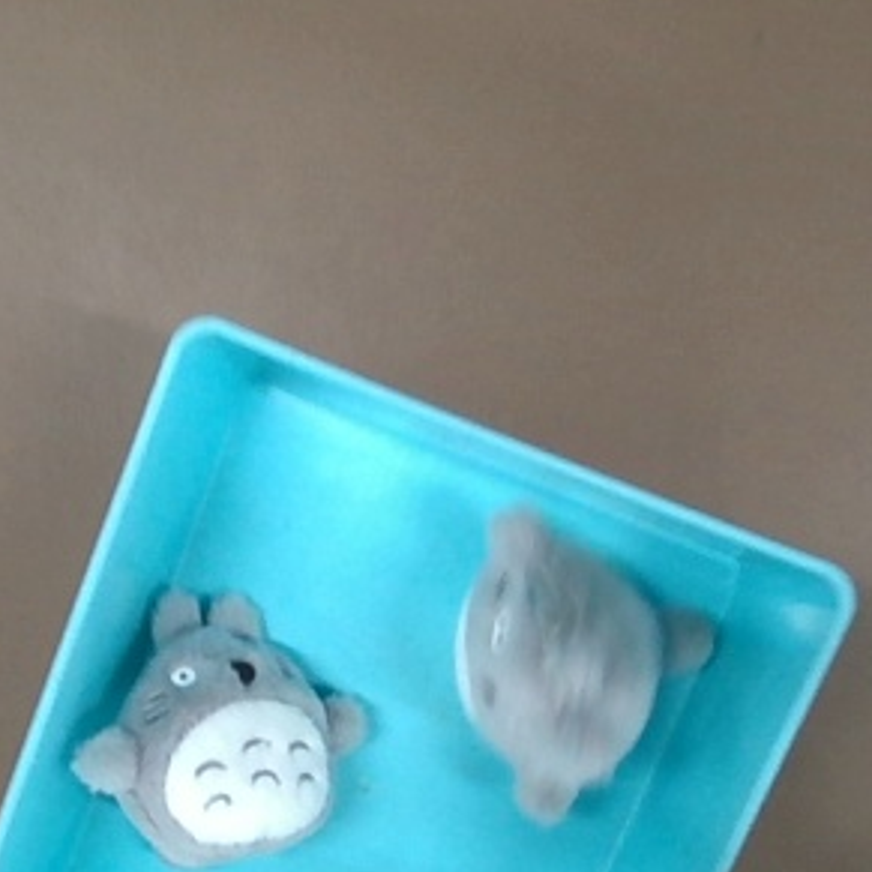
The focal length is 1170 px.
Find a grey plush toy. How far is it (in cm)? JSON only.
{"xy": [214, 759], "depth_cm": 43.6}
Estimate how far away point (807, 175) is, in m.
0.455
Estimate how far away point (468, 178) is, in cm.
46.4
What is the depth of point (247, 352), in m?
0.411
